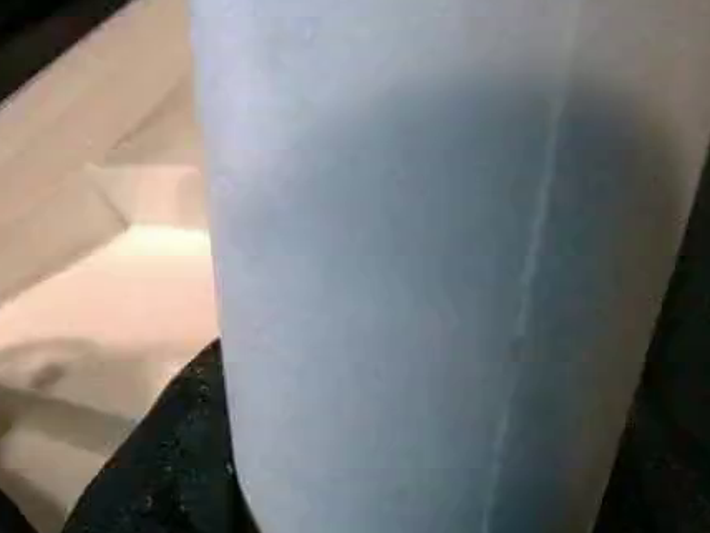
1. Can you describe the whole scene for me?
A large, smooth, pale grey-blue object fills much of my view, close to the camera and slightly blurry. Behind it on the left is a brightly lit beige area with angled edges and some shadows. Dark, nearly black areas show at the lower left and along the right side.
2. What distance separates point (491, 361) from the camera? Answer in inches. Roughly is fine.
2 inches
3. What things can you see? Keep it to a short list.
A pale rounded object, dark material, a beige surface
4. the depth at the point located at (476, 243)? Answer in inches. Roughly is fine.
2 inches
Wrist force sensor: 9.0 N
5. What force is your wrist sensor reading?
9.0 N
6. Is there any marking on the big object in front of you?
Yes, a thin, pale line runs lengthwise down its right side.
